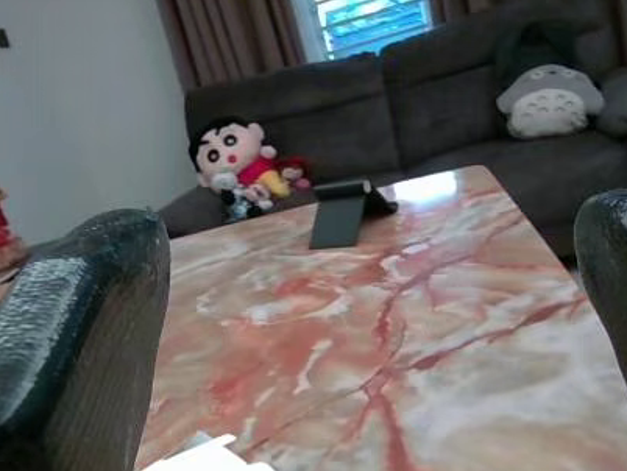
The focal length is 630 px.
[INFO] distance from camera to the surface at 64,267: 6.8 centimeters
[INFO] point-to-point distance the surface at 153,247–the surface at 64,267: 2.0 centimeters
[INFO] more remote of the surface at 153,247 and the surface at 440,354: the surface at 440,354
[INFO] depth to the surface at 17,284: 6.6 centimeters
[INFO] the surface at 94,332 distance from viewpoint: 6.4 centimeters
[INFO] sensor-to-surface at 220,314 distance: 63.9 centimeters
[INFO] estimated depth of the surface at 524,303: 47.8 centimeters
